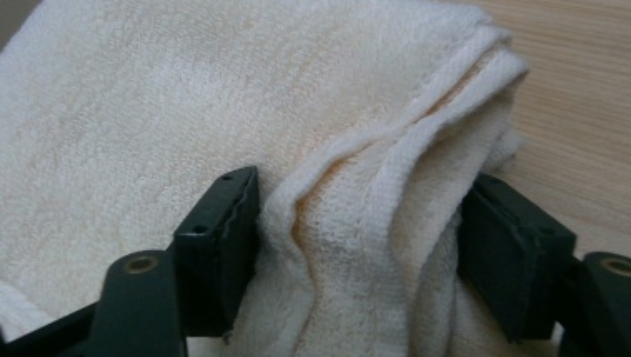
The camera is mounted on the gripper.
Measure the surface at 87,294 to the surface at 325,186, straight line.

About 56 mm

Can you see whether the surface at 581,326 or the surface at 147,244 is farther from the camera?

The surface at 147,244

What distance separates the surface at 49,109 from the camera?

About 104 mm

